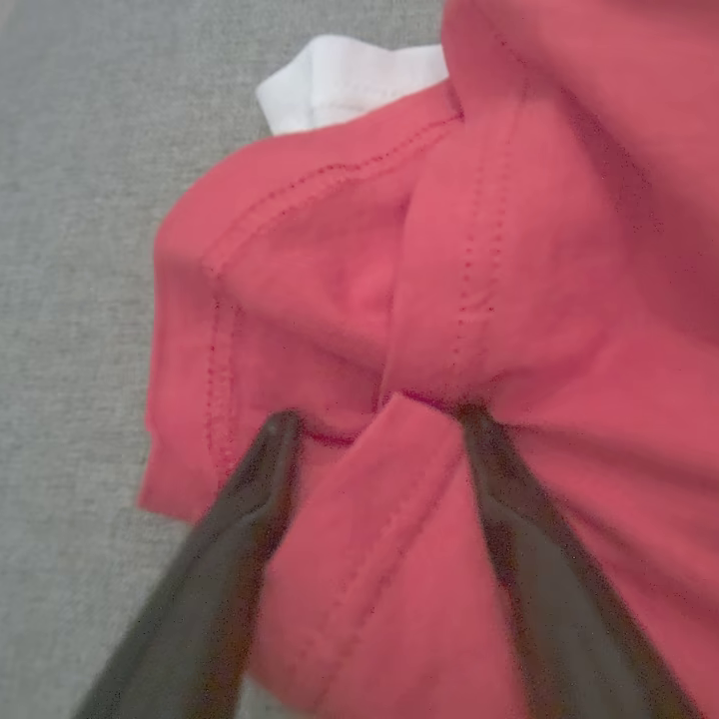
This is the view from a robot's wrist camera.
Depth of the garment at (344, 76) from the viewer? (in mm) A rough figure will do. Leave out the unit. 107
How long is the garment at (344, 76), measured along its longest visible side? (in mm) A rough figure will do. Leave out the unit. 35
